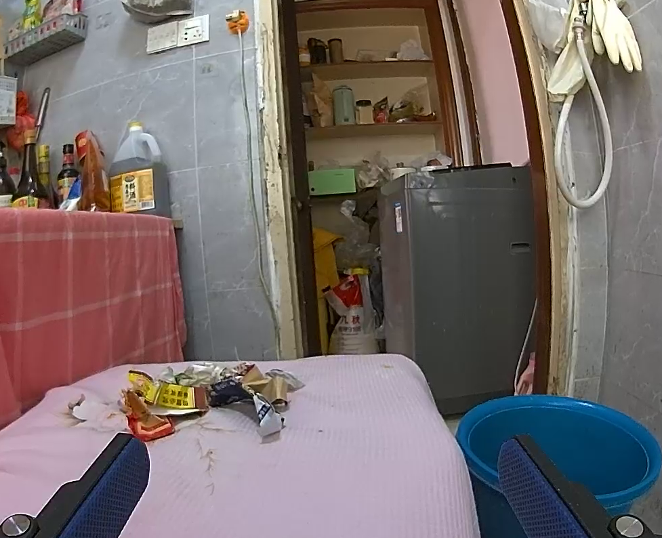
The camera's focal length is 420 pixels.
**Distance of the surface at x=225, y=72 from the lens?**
915 millimeters.

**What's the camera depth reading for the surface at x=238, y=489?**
239 millimeters.

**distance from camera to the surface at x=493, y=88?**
1636 millimeters.

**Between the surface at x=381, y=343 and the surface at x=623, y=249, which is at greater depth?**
The surface at x=381, y=343.

